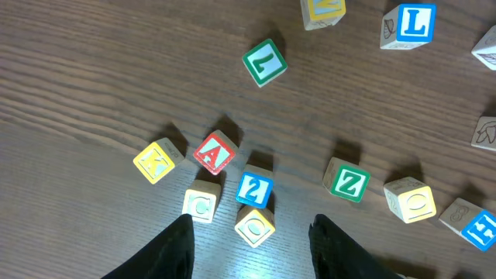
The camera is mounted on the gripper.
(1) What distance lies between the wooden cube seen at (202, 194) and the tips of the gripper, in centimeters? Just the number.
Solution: 14.8
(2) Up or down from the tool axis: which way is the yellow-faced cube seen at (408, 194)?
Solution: down
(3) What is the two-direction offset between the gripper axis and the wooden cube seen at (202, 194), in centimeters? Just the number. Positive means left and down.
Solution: 4.4, 7.8
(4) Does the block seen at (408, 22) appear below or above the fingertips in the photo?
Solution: above
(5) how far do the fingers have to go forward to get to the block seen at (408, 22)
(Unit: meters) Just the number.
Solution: 0.159
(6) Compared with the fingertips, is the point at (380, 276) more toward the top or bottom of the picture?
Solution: bottom
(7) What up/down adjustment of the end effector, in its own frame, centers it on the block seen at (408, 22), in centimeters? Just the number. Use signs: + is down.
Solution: -6.8
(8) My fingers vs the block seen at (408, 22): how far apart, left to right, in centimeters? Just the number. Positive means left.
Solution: -13.3
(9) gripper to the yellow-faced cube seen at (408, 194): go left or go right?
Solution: right
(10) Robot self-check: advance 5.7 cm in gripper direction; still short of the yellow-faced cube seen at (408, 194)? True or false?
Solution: true
